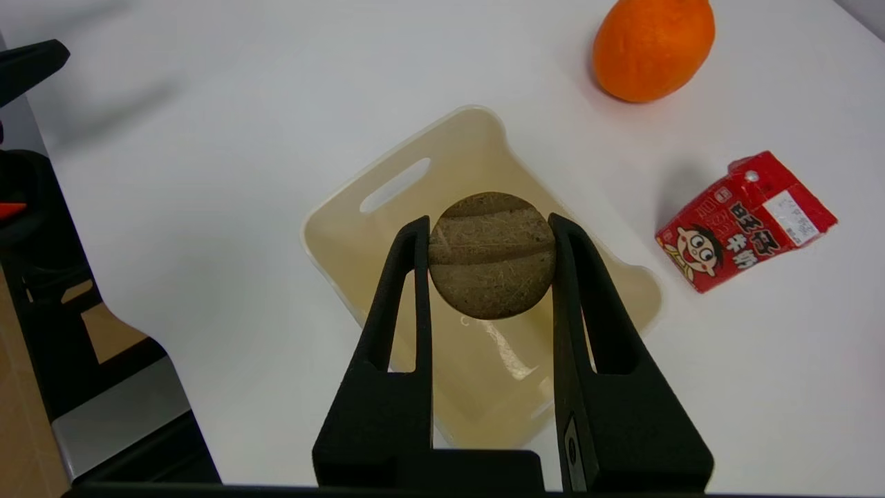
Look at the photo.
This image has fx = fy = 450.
The straight-line distance between the small tan-brown stubby cylinder at (492, 256) and the red carton at (747, 221) is 18.6 centimetres.
The longest measurement of the red carton at (747, 221) is around 8.7 centimetres.
The camera sees the small tan-brown stubby cylinder at (492, 256) at a depth of 10.8 centimetres.
The width of the red carton at (747, 221) is 4.7 centimetres.
